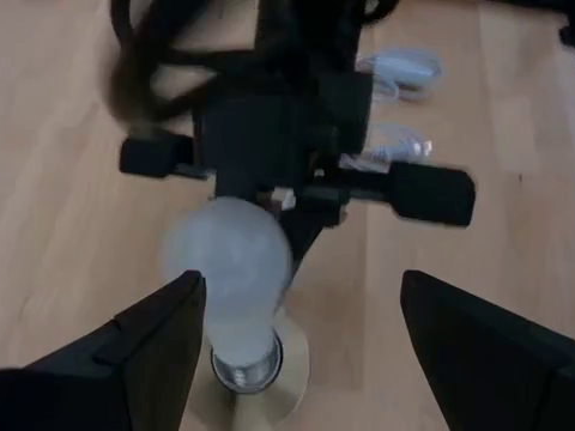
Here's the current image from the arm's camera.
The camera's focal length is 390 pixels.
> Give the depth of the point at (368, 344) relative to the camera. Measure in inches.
11.8 in
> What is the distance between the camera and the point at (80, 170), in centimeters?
32.6 cm
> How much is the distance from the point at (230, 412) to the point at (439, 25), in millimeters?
465 mm
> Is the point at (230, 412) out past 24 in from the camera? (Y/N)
N
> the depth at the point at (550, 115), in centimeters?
42.9 cm
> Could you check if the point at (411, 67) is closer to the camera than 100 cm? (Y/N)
Y
